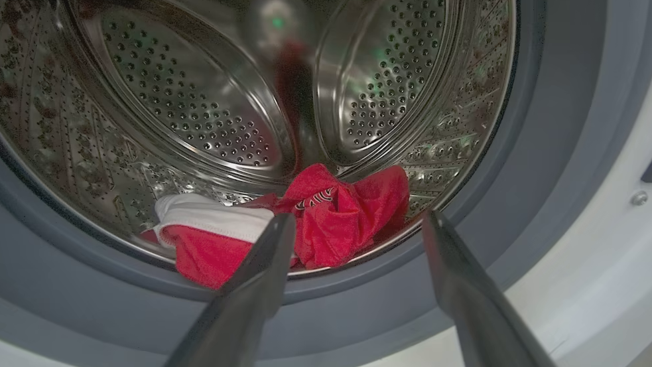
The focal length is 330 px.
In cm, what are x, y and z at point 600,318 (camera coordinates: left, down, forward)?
(-16.7, 8.3, 18.2)

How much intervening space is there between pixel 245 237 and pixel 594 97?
0.744 feet

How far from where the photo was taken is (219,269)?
0.240 m

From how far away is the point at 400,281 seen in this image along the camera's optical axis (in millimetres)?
237

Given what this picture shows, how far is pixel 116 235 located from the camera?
24.3cm

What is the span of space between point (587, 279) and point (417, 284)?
102 millimetres

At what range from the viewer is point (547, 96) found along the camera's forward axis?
0.444ft

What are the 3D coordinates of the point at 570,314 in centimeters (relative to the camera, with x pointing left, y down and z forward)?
(-14.4, 7.8, 18.0)

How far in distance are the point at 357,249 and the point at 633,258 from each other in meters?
0.171

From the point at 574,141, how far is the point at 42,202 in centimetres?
29.0

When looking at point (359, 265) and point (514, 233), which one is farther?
point (359, 265)

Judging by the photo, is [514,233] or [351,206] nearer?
[514,233]

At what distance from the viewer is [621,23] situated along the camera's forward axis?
0.089m

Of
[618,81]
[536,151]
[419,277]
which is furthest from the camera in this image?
[419,277]

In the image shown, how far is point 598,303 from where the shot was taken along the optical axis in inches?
6.86

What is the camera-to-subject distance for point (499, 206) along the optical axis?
0.176m

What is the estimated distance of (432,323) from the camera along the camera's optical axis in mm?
201

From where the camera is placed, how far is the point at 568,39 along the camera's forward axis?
0.375 feet

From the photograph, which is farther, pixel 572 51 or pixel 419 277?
pixel 419 277

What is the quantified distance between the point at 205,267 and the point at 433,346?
0.162m

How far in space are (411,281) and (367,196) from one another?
0.271ft

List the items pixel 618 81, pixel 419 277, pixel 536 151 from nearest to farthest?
pixel 618 81 < pixel 536 151 < pixel 419 277

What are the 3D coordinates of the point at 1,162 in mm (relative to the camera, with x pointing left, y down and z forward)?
(182, -12, 190)
